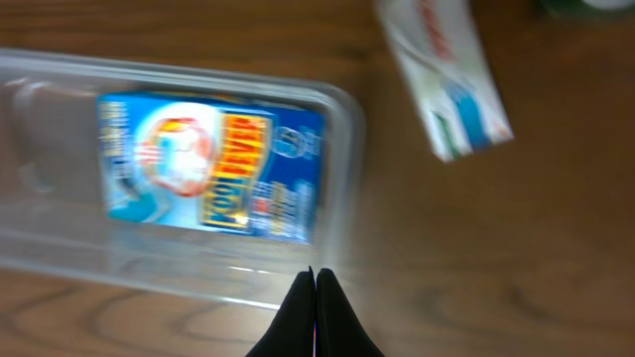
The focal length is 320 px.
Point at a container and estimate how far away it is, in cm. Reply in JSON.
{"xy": [61, 238], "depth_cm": 31.5}
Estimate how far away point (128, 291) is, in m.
0.318
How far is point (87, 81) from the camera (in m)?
0.281
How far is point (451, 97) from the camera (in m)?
0.226
